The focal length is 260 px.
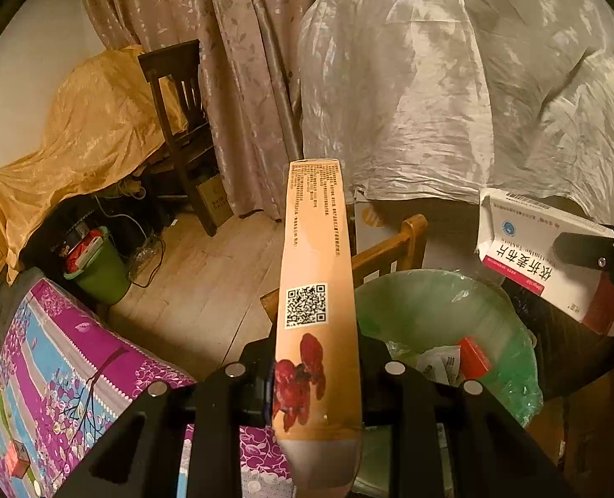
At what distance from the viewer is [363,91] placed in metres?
0.428

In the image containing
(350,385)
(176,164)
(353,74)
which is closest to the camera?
(350,385)

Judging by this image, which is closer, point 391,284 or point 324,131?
point 391,284

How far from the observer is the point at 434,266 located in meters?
0.651

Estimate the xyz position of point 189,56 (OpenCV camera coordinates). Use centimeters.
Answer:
(-49.3, -80.1, 76.9)

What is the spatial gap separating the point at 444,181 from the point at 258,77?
846 millimetres

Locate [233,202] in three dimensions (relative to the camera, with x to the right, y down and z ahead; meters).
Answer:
(-0.370, -0.233, 1.248)

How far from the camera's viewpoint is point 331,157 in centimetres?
74.7

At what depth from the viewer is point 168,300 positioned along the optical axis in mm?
1019

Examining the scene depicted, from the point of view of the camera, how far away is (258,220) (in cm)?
131.0

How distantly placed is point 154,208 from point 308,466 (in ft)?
5.018

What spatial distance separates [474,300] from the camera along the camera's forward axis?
10.11 inches

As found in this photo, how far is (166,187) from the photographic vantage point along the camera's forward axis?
3.884 ft

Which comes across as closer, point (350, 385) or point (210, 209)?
point (350, 385)

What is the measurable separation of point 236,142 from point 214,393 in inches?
46.50

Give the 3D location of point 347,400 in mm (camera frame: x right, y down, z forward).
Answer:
(11, 42, 63)

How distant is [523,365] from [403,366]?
0.237 meters

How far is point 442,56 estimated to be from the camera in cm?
24.8

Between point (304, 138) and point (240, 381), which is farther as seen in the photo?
point (304, 138)

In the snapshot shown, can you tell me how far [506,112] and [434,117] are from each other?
15.3 cm

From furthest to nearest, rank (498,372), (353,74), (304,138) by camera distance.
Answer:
(304,138) > (353,74) > (498,372)

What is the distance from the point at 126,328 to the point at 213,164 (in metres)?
0.905

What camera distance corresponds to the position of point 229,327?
893 millimetres
